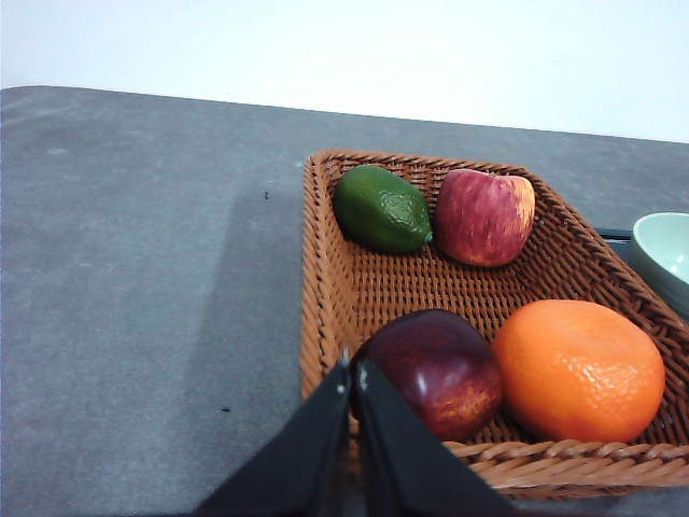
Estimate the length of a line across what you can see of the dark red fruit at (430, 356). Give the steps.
Physical size: about 5.8 cm
Endpoints: (395, 320), (490, 419)
Size in the image = sqrt((490 - 395)^2 + (419 - 320)^2) = 137 px
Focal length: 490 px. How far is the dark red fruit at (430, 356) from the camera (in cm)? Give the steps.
Distance from the camera = focal length * physical size / size in the image = 490 * 5.8 / 137 = 20.7 cm
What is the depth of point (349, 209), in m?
0.363
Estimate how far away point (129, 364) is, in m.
0.270
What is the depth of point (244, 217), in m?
0.421
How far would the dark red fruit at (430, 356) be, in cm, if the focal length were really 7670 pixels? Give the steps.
Distance from the camera = focal length * physical size / size in the image = 7670 * 5.8 / 137 = 324.7 cm
